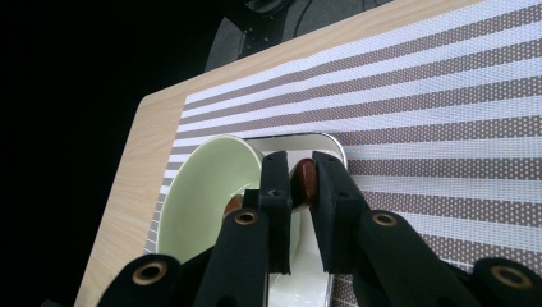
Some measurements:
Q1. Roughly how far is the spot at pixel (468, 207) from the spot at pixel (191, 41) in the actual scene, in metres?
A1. 1.398 m.

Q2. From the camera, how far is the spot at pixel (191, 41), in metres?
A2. 1.331 m.

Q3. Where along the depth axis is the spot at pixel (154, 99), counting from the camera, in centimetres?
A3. 52.2 cm.

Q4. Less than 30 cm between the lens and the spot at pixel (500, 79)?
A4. Yes.

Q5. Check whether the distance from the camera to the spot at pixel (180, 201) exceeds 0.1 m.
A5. Yes.

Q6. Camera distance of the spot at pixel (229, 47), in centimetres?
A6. 167.9 cm.

